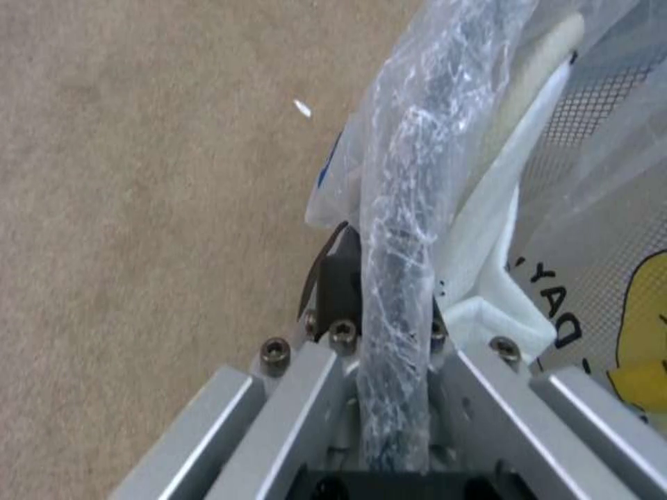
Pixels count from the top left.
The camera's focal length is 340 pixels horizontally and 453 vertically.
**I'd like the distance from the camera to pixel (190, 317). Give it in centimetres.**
About 37 cm from the camera.

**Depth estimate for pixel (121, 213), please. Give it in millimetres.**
The camera is 391 mm from pixel (121, 213).

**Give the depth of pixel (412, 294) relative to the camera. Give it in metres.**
The depth is 0.09 m.

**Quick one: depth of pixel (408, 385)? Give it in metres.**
Approximately 0.09 m.

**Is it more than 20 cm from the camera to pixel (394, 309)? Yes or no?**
No

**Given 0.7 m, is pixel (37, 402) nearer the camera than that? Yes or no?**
Yes

